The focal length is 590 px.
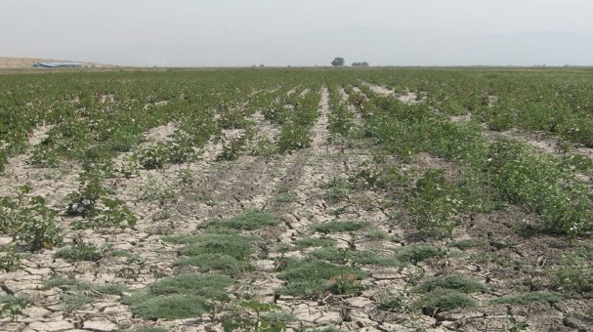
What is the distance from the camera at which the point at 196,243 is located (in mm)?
7068

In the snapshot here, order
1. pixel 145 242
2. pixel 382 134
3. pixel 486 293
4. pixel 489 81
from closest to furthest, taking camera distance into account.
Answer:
pixel 486 293
pixel 145 242
pixel 382 134
pixel 489 81

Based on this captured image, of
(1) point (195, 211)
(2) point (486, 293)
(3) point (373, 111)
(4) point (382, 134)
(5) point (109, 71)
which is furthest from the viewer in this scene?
(5) point (109, 71)

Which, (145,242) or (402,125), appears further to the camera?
(402,125)

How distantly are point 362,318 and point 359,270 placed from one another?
1049mm

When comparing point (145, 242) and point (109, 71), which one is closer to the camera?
point (145, 242)

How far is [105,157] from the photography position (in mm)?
12415

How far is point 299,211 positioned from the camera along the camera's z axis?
865 cm

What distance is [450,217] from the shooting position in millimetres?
7593

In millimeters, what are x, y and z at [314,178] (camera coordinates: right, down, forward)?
(325, 225, 10850)

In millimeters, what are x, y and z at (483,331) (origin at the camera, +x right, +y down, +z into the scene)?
(1538, 1365, 4845)

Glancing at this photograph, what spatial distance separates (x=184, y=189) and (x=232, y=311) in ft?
16.4

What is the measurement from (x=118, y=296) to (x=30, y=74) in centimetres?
5486

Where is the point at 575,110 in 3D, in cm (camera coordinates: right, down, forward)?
(984, -194, 2068)

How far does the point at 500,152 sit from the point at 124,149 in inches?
329

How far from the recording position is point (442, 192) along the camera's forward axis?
330 inches

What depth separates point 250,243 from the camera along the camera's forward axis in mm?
7120

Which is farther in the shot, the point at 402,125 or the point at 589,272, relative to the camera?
the point at 402,125

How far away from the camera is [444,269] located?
20.5 ft

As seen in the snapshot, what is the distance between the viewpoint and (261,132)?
56.9 feet

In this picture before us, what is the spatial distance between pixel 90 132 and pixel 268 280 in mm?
11434

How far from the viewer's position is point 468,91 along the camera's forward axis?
3202 centimetres

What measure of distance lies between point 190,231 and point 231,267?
1.56 metres
